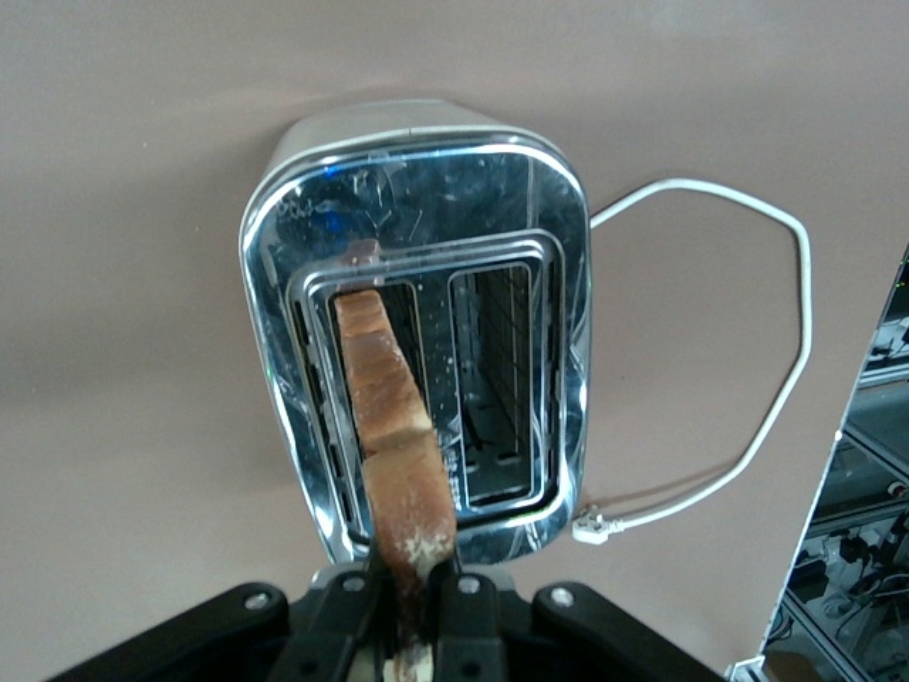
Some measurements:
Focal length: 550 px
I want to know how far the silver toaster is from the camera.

22.7 cm

